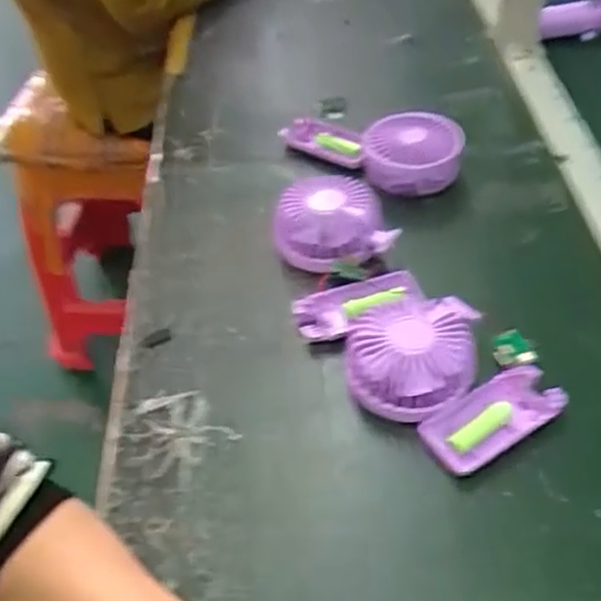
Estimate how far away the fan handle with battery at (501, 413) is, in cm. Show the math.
Opposite edges: (442, 466), (558, 387)
Actual size: about 9.4 cm
Size in the image = sqrt((558 - 442)^2 + (466 - 387)^2) = 140 px
Focal length: about 700 px
Depth = focal length * actual size / size in the image = 700 * 9.4 / 140 = 47.0 cm
